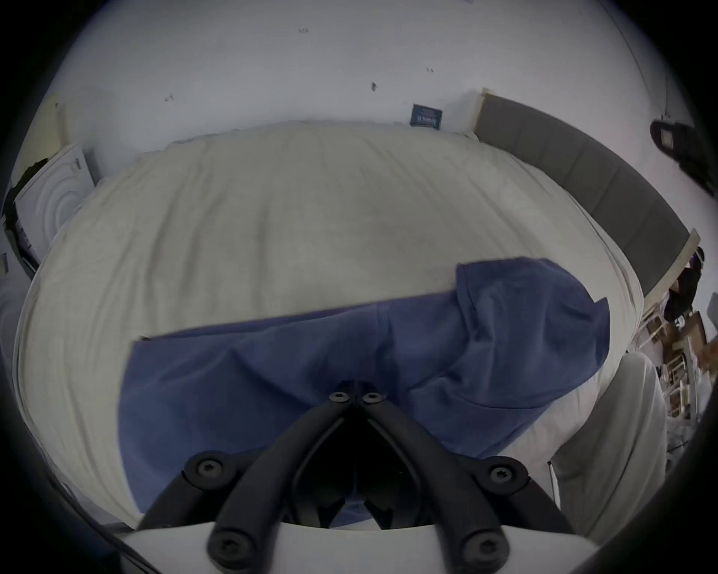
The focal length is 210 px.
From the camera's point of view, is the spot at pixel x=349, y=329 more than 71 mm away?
Yes
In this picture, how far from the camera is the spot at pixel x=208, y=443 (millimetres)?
96 mm
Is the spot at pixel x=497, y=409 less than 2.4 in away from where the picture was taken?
No
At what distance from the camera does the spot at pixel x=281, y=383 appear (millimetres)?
127 mm
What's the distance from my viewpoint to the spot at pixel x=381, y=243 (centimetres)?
22.3 cm
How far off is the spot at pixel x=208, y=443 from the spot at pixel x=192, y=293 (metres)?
0.130 m
